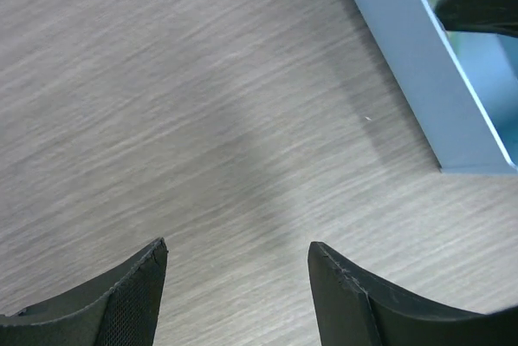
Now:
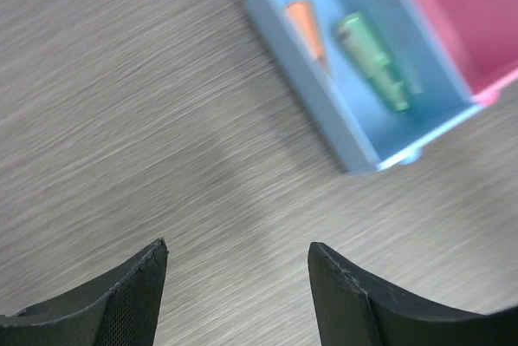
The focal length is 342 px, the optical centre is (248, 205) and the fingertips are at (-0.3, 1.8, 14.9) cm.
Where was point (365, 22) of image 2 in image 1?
out of view
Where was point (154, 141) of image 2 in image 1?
[213, 122]
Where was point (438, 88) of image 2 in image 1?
out of view
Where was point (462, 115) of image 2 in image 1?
out of view
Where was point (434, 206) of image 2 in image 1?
out of view
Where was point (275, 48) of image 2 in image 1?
[368, 10]
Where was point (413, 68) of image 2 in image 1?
out of view
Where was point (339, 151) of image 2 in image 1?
[436, 142]
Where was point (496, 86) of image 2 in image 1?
out of view
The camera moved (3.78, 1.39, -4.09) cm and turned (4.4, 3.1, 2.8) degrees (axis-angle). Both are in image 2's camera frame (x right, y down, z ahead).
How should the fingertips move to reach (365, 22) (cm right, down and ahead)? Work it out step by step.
Same point in image 1: out of view, so can't triangulate
Depth: about 26.0 cm
Right of the camera: about 9.1 cm
Down from the camera: about -14.2 cm
From the fingertips = (right, down, depth) - fingertips = (9.1, -14.2, 26.0) - (-0.3, 1.8, 14.9) = (9.4, -16.0, 11.1) cm
Would the fingertips close on that exact spot? no
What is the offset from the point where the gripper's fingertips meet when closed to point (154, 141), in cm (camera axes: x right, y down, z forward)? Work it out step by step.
Same point in image 1: (213, 122)
Lens distortion: small
Corrected for the turn = (213, 122) rotated by (-4.4, -3.1, -2.8) degrees = (192, 151)
Parallax in x = 192 - 154 = 38 px
Pixels from centre = 192 - 248 = -56 px
Depth = (focal length * move right - pixels from centre * move ahead) / parallax = (342 * 3.78 - (-56) * (-4.09)) / 38 = (1292.76 - 229.04) / 38 = 1063.72 / 38 = 28.0 cm
Right of the camera = (x - centre x) * depth / focal length = (154 - 248) * 28.0 / 342 = -7.7 cm
Down from the camera = (y - centre y) * depth / focal length = (141 - 205) * 28.0 / 342 = -5.2 cm
From the fingertips = (right, down, depth) - fingertips = (-7.7, -5.2, 28.0) - (-0.3, 1.8, 14.9) = (-7.4, -7.0, 13.1) cm
Would the fingertips close on that exact spot? no
